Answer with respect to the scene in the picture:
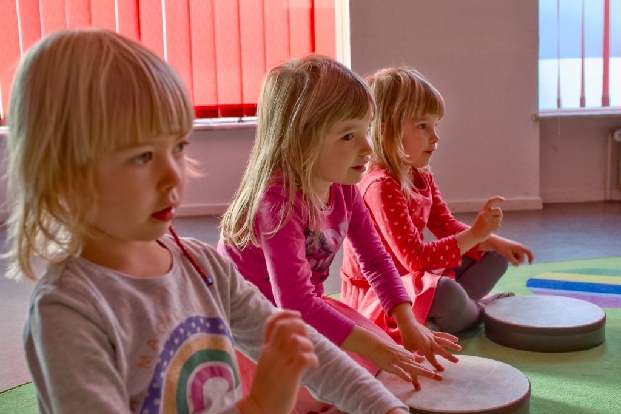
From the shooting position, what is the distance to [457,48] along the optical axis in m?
3.49

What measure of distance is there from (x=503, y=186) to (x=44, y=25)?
109 inches

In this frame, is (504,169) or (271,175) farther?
(504,169)

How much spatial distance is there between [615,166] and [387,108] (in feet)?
8.58

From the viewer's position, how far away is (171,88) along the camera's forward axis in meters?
0.67

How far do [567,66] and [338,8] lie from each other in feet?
4.48

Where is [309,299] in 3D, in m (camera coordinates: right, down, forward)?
(0.00, 0.17, 1.15)

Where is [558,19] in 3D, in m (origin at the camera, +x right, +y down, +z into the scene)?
(1.40, -1.06, 3.58)

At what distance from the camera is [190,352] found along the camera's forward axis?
2.37 feet

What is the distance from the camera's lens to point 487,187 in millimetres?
3621

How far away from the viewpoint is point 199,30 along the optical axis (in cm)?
366

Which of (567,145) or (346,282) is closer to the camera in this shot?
(346,282)

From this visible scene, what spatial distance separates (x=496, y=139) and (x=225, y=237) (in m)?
2.64

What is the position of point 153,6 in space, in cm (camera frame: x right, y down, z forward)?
(-90, -114, 362)

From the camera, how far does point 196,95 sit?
12.2 ft

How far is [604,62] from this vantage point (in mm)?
3609

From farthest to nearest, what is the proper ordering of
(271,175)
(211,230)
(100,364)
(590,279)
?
(211,230) → (590,279) → (271,175) → (100,364)

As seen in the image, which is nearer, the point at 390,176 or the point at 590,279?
the point at 390,176

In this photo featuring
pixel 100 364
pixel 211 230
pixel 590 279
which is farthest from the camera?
pixel 211 230

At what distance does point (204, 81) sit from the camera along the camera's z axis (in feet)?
12.2

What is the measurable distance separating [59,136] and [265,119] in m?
0.70

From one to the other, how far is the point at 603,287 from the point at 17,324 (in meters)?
1.85

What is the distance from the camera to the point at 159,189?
2.16 feet
